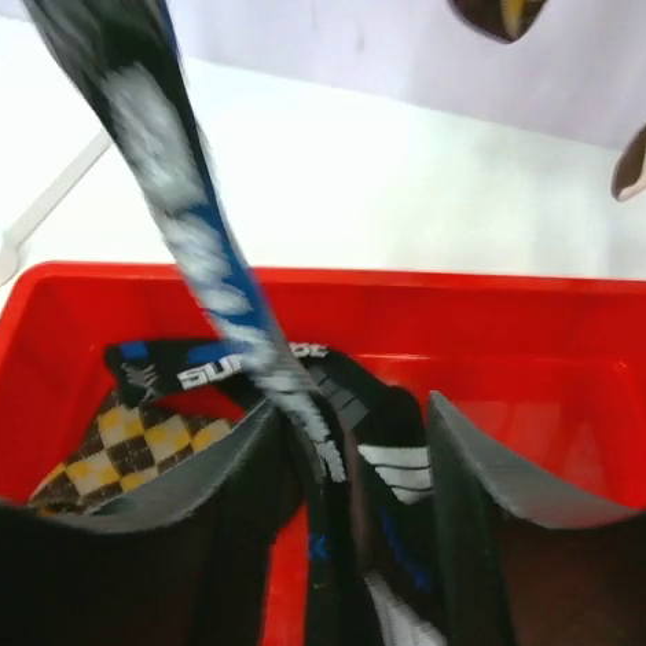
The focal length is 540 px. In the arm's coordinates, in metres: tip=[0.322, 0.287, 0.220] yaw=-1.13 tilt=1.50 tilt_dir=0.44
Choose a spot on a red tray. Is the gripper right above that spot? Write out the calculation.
Red tray: pixel (604, 378)
Where the gripper would land: (347, 573)
Error right in the image ≈ 0.189 m
Error up in the image ≈ 0.133 m
Image right, in the arm's axes = (cos(yaw), sin(yaw)) = (cos(-1.13), sin(-1.13)) = (0.427, -0.904)
Image up, in the arm's axes = (-sin(yaw), cos(yaw)) = (0.904, 0.427)
Move = error right × image right + error up × image up = 0.189 × (0.427, -0.904) + 0.133 × (0.904, 0.427) = (0.201, -0.114) m
Goal = tip + move = (0.322, 0.287) + (0.201, -0.114) = (0.523, 0.173) m
Length of the move = √(0.201² + (-0.114)²) = 0.231 m
Lined up (within 0.02 m)? 0.231 ≥ 0.02, so no
